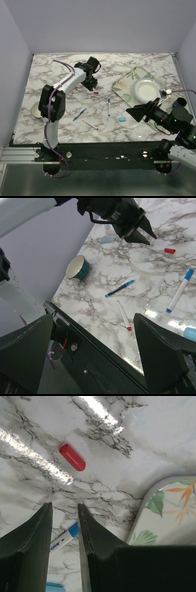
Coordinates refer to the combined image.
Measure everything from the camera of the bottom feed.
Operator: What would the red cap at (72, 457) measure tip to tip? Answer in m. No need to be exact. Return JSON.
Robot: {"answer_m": 0.03}
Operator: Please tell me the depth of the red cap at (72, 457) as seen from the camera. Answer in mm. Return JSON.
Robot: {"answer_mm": 207}
